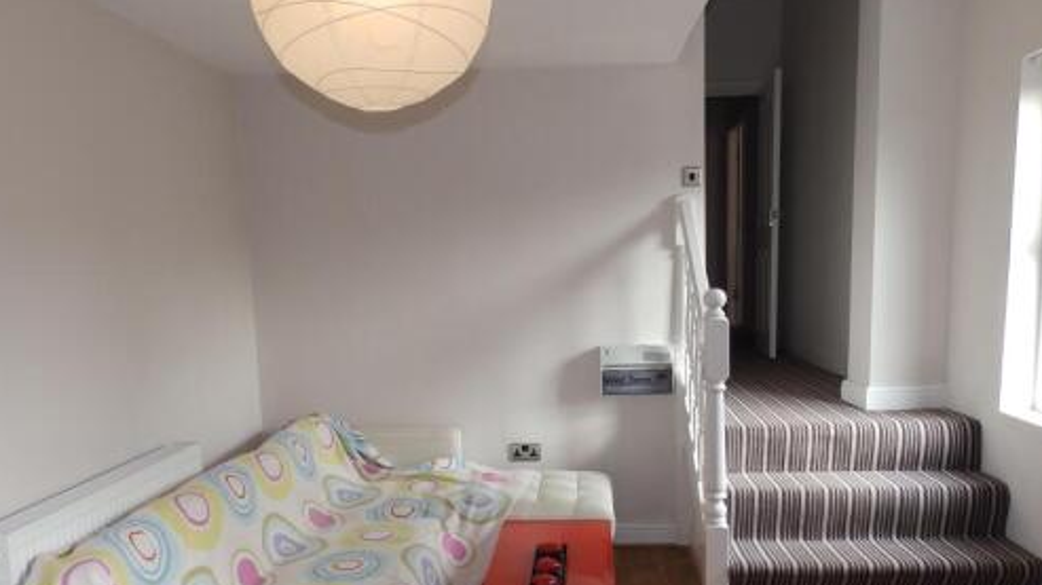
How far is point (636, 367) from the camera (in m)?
3.468
